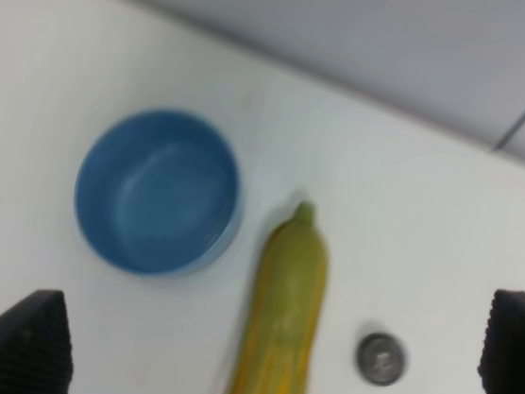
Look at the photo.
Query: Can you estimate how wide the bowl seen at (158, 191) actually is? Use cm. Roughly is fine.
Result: 12 cm
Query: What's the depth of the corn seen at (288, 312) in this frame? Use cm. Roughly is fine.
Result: 38 cm
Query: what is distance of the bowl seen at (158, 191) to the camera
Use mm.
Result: 448 mm
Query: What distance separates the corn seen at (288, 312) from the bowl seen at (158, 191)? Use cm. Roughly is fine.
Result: 14 cm
